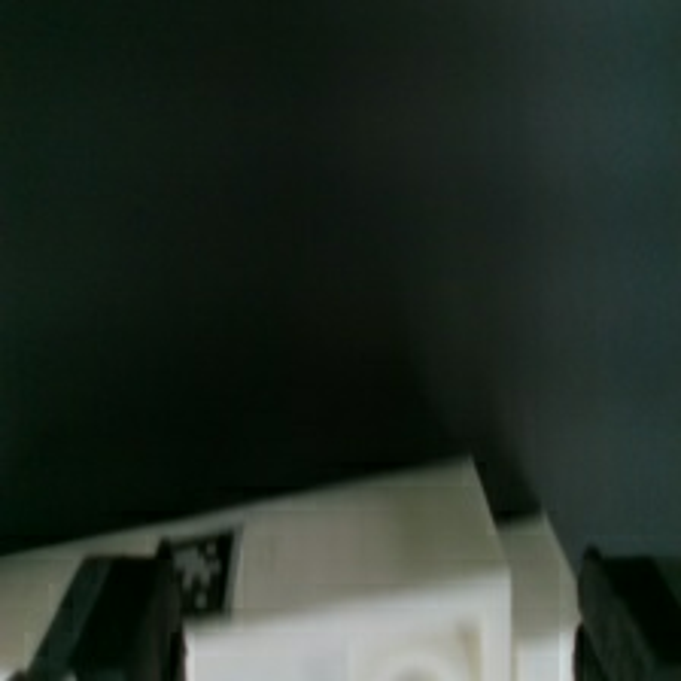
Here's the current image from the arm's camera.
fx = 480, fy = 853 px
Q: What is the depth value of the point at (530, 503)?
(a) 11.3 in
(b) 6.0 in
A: b
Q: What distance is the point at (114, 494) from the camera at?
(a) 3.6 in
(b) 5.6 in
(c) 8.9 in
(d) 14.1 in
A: b
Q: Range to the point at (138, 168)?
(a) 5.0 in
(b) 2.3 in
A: a
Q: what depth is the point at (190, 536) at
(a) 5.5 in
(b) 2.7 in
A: a
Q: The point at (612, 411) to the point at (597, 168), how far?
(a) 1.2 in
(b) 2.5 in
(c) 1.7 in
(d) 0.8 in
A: c
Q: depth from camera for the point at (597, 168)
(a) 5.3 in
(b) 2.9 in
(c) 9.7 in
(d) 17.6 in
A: a
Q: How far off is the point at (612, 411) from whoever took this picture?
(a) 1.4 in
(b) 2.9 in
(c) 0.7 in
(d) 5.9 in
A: d
